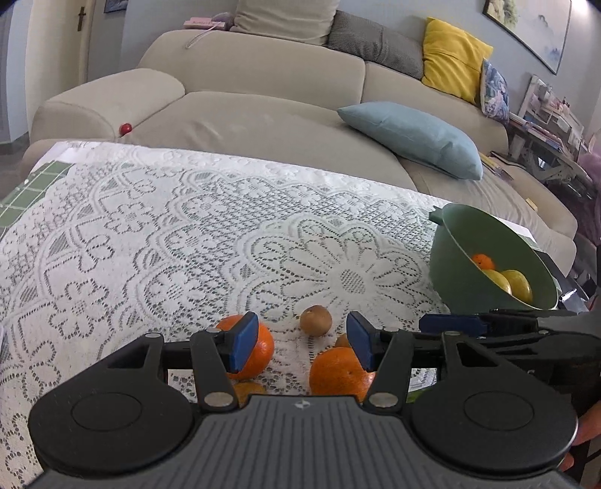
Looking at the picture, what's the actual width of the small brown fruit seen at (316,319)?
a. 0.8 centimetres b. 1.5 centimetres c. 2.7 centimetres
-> c. 2.7 centimetres
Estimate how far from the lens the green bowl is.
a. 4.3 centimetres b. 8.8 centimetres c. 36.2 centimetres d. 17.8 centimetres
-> c. 36.2 centimetres
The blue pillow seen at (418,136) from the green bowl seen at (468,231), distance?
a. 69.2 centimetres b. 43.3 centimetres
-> b. 43.3 centimetres
